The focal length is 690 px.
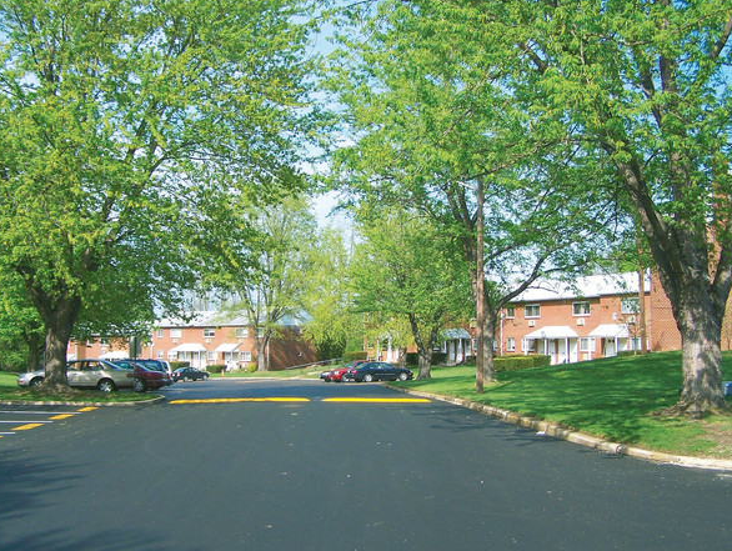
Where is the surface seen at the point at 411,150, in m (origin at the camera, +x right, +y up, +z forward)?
(0.91, 2.49, 13.84)

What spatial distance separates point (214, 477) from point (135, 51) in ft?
56.7

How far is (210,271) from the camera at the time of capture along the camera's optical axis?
22569 millimetres

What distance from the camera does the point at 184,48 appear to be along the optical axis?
23.6 m

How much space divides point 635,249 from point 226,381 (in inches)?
1446

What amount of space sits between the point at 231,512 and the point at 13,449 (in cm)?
724

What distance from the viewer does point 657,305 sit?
43271mm

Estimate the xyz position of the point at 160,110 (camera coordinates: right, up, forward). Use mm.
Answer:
(-6591, 5290, 22308)

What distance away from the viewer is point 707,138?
11012 millimetres

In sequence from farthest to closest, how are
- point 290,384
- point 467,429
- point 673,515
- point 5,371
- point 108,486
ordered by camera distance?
point 5,371 > point 290,384 > point 467,429 > point 108,486 > point 673,515

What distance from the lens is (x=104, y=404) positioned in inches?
946

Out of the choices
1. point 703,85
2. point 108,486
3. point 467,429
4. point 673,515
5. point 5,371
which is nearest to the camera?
point 673,515

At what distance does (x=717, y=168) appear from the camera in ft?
38.2

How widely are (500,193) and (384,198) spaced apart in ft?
24.6

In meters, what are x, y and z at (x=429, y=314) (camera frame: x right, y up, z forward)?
(3.43, -2.11, 37.69)

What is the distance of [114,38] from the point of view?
2275 centimetres

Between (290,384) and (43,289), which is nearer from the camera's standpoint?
(43,289)

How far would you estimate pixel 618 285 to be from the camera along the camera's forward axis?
103ft

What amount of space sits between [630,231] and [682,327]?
6.90 m

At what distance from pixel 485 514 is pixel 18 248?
16599mm

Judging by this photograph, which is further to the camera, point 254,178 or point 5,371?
point 5,371

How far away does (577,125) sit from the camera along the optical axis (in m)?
13.8

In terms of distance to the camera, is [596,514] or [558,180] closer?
[596,514]
